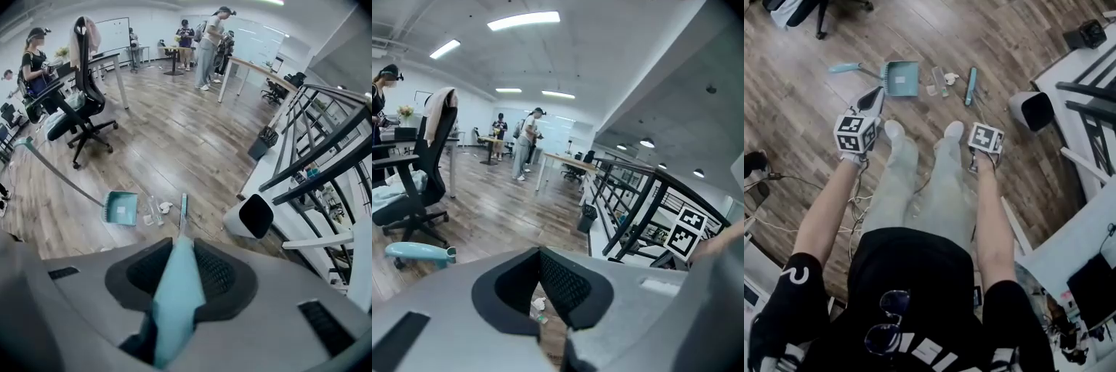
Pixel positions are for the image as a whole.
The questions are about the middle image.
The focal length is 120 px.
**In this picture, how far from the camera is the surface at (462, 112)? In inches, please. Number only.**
143.0

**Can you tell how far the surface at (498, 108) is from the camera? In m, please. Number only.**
4.925

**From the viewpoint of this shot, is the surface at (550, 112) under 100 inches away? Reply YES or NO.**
NO

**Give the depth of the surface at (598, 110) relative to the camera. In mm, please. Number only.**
4409

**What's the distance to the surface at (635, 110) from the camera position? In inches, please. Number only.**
138.7

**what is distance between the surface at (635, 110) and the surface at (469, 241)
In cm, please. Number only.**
551.9

